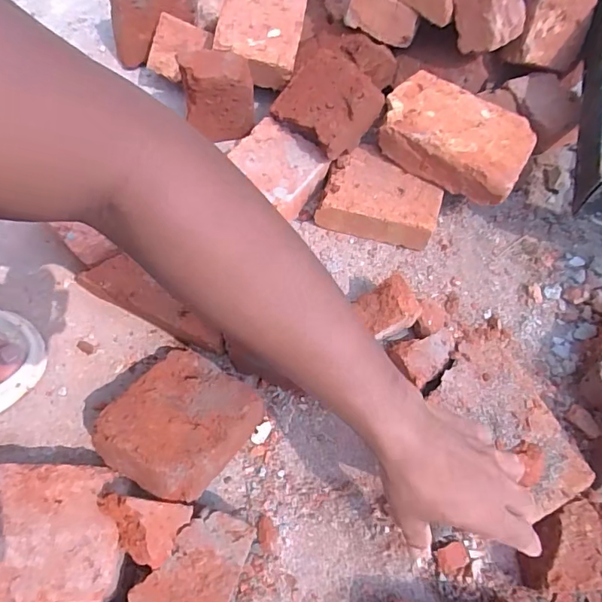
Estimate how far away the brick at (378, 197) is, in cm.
59.5
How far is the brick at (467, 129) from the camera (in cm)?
56.6
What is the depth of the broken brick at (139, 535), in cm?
39.3
